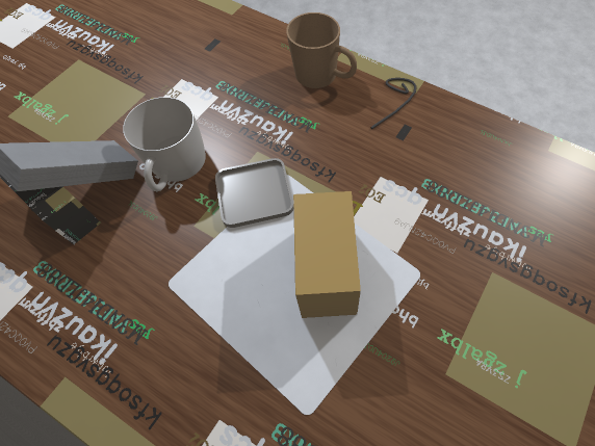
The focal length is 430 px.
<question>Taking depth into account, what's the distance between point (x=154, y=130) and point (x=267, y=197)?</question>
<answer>20.7 cm</answer>
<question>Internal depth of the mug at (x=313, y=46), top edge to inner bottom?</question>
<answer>8.5 cm</answer>
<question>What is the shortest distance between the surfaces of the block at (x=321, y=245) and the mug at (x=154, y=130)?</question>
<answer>18.2 cm</answer>
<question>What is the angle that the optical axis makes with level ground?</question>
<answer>62°</answer>
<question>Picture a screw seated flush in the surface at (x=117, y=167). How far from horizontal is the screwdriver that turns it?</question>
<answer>1°</answer>
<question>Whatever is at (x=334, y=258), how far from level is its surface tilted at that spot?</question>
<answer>0°</answer>
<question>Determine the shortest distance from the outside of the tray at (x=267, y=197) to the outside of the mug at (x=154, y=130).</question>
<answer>3.1 cm</answer>
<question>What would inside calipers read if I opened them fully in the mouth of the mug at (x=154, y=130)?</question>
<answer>9.4 cm</answer>
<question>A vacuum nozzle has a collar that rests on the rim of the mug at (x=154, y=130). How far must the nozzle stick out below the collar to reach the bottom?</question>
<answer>7.9 cm</answer>
